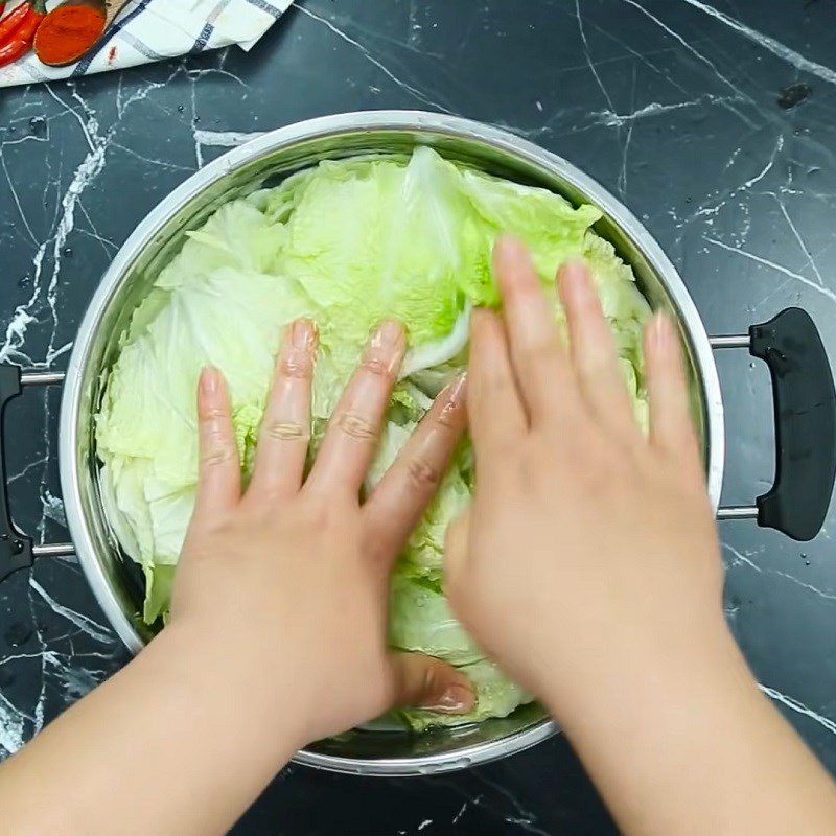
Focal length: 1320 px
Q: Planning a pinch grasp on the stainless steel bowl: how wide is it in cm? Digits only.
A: 27.5
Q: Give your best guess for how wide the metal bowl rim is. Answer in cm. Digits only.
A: 27.8
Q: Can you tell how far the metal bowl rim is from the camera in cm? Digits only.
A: 56.0
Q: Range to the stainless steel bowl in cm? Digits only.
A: 59.4
